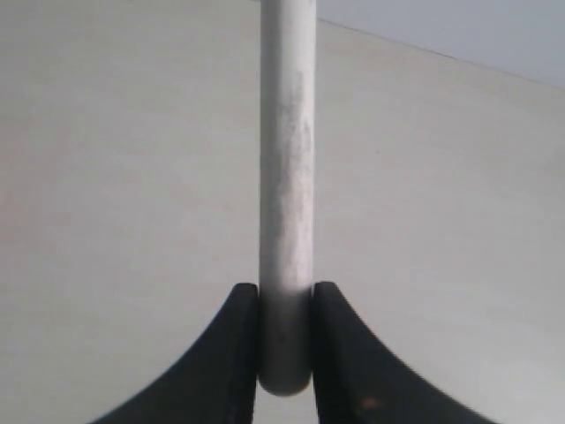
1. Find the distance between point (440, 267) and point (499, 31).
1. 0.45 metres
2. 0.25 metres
2
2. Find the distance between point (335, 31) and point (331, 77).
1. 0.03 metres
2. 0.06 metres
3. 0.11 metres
2
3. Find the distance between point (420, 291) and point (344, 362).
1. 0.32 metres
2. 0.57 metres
1
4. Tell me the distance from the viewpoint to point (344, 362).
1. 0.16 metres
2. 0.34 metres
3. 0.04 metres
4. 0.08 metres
4
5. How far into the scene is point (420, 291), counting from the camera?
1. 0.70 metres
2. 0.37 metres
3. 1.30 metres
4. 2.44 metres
2
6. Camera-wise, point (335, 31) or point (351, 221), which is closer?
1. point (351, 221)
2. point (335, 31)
1
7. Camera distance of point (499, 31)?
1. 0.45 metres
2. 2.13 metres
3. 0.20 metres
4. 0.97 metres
1
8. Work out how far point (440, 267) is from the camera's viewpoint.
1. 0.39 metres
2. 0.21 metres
1
